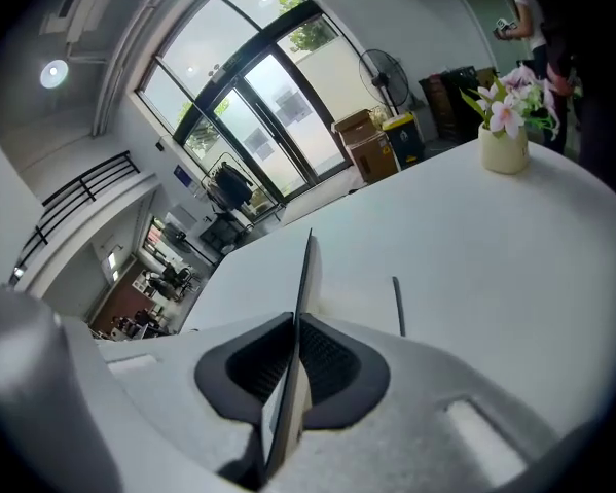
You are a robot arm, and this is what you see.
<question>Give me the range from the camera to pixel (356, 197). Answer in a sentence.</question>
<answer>The camera sees pixel (356, 197) at a depth of 38.1 centimeters.</answer>
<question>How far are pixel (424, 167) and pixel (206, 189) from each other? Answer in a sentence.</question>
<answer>The straight-line distance between pixel (424, 167) and pixel (206, 189) is 338.6 centimeters.</answer>
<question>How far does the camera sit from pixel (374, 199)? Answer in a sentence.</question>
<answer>Pixel (374, 199) has a depth from the camera of 33.3 centimeters.</answer>
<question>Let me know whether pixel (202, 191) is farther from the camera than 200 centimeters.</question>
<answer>yes</answer>
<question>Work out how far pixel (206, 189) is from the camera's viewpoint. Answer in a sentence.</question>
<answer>Pixel (206, 189) lies at roughly 261.7 centimeters from the camera.</answer>
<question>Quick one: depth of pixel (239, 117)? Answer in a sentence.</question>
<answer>The distance between the lens and pixel (239, 117) is 199.1 centimeters.</answer>
